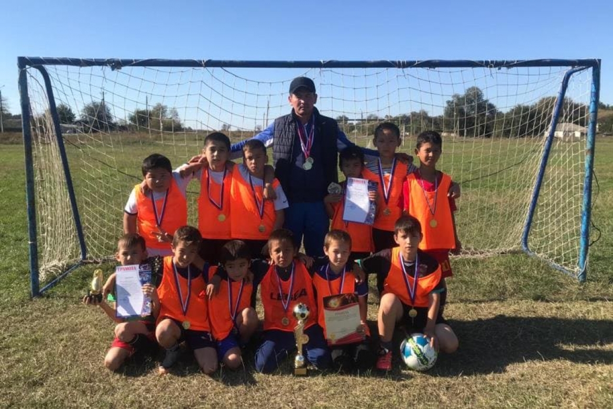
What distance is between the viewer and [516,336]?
12.7 feet

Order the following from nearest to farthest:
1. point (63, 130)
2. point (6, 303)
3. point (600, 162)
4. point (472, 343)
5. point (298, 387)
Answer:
point (298, 387), point (472, 343), point (6, 303), point (63, 130), point (600, 162)

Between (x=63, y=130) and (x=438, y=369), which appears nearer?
(x=438, y=369)

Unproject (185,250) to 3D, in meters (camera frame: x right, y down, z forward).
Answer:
(-0.93, 0.35, 3.31)

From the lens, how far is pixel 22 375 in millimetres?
3232

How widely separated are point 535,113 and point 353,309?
4259 mm

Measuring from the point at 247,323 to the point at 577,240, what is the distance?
17.6 ft

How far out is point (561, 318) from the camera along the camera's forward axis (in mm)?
4180

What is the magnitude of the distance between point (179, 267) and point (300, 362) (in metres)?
1.18

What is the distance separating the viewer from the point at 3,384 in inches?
123

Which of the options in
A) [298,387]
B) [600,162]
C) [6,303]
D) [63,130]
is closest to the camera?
[298,387]

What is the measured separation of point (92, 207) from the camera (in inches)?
325

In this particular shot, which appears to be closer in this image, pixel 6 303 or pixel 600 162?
pixel 6 303

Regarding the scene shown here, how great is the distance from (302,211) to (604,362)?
8.84ft

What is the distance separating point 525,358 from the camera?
349cm

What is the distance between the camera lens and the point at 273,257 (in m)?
3.42

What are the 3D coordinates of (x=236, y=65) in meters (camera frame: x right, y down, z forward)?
(-0.71, -1.41, 4.41)

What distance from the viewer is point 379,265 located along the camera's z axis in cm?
361

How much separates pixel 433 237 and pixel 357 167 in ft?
3.00

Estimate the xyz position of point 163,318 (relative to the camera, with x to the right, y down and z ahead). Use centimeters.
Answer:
(-112, 89, 340)

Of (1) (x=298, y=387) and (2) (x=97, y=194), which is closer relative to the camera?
(1) (x=298, y=387)

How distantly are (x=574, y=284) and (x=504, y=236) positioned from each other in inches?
66.4

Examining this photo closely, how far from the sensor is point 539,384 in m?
3.11
